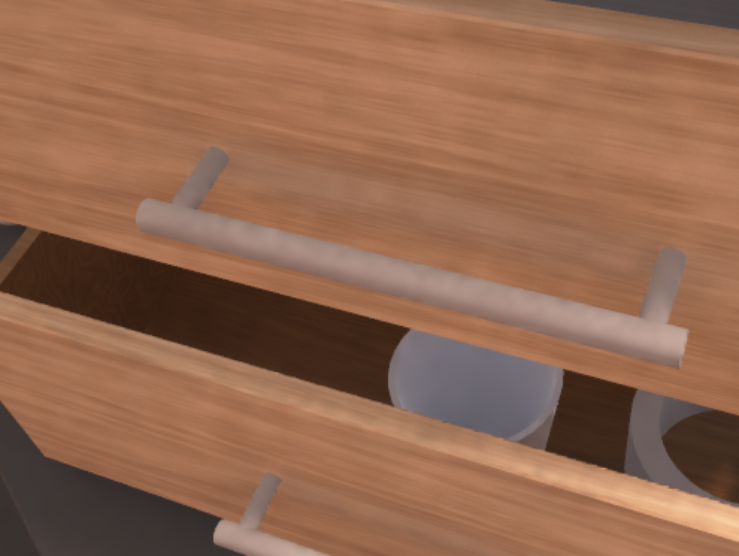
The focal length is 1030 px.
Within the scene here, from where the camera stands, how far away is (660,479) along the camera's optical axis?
443 millimetres

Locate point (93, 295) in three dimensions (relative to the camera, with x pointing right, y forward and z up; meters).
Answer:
(-0.144, 0.543, -0.009)

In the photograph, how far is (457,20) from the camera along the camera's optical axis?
0.254 m

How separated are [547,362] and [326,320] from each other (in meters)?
0.243

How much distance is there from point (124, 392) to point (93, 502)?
13.9cm

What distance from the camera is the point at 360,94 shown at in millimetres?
289

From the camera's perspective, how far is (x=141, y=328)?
1.945 feet

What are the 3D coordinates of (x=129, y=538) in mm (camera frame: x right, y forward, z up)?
(-124, 531, -134)

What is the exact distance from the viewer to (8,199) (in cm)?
42.2

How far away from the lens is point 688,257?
286 millimetres

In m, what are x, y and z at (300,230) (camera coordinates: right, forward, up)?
(-0.024, 0.354, 0.016)

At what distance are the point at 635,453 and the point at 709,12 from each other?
7.53 inches

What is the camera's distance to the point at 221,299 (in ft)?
1.977

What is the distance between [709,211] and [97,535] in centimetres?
38.3

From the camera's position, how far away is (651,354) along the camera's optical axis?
26.8cm

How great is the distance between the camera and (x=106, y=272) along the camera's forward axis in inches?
21.63

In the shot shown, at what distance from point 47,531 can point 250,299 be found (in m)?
0.166

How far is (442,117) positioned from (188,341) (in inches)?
13.30
